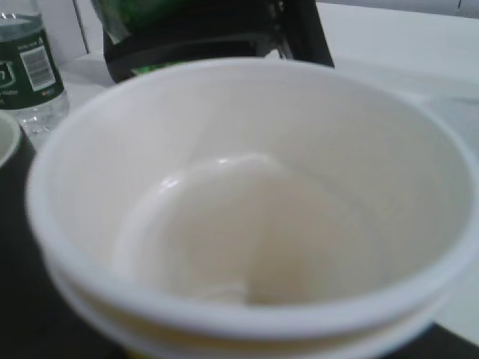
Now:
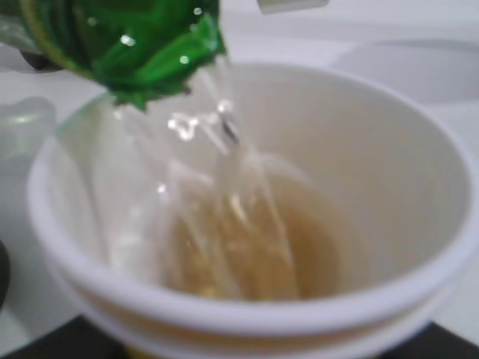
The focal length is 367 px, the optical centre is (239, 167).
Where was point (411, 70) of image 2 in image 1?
out of view
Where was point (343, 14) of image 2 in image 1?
[415, 65]
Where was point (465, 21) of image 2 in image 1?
out of view
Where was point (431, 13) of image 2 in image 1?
out of view
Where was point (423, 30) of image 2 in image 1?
out of view
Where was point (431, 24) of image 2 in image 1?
out of view
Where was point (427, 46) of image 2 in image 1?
out of view
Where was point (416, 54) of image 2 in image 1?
out of view
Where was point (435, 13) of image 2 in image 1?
out of view
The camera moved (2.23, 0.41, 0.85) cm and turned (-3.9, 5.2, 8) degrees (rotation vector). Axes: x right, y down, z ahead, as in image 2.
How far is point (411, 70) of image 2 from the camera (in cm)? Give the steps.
In image 1: out of view, so can't triangulate
Depth by eye: about 29.8 cm
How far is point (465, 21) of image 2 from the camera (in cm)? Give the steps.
In image 1: out of view, so can't triangulate
Depth by eye: about 36.6 cm
